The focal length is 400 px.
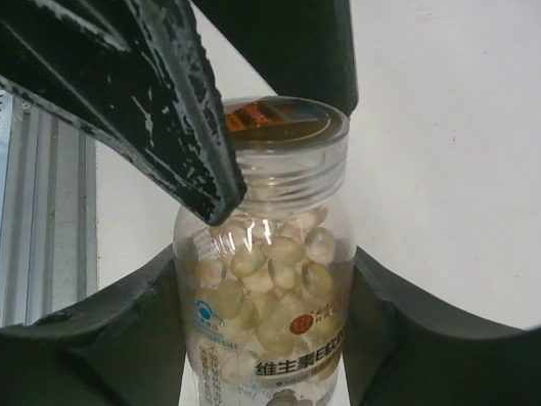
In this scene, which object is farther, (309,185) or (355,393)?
(355,393)

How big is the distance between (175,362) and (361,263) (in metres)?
0.060

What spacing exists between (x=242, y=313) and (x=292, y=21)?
0.249ft

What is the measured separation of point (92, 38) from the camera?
70 millimetres

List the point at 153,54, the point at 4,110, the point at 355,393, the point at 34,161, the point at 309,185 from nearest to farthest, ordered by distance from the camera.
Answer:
the point at 153,54 → the point at 309,185 → the point at 355,393 → the point at 34,161 → the point at 4,110

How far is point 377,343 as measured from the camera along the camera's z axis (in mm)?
89

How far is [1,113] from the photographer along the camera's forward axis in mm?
442

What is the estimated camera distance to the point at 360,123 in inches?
18.63

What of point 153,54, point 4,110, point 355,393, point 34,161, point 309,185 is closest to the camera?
point 153,54

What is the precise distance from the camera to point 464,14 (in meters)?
0.589

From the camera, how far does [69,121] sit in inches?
3.18

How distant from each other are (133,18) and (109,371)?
0.058m

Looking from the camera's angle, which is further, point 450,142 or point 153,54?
point 450,142

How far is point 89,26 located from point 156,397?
0.082 meters

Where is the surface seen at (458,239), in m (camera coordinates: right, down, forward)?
(0.195, 0.038, 0.412)

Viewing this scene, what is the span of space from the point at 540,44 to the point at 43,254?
27.45 inches

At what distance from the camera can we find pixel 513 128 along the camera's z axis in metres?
0.490

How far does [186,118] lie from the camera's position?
6.9 cm

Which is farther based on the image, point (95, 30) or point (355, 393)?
point (355, 393)

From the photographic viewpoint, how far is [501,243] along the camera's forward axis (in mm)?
414

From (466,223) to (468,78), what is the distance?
221 millimetres

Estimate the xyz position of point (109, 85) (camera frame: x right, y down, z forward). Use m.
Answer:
(-0.030, -0.022, 0.074)

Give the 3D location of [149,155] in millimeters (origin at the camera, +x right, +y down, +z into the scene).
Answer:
(-24, -9, 79)
